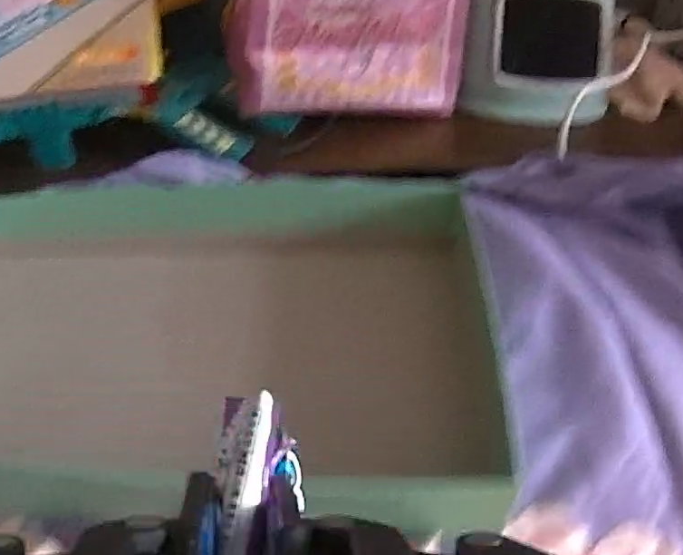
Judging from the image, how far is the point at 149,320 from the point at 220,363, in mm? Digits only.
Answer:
66
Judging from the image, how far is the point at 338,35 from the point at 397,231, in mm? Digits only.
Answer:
200
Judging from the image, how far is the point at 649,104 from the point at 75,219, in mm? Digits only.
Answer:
581
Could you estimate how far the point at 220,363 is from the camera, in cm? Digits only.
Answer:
40.2
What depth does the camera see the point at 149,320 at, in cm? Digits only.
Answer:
43.2
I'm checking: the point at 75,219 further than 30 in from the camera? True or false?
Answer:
false
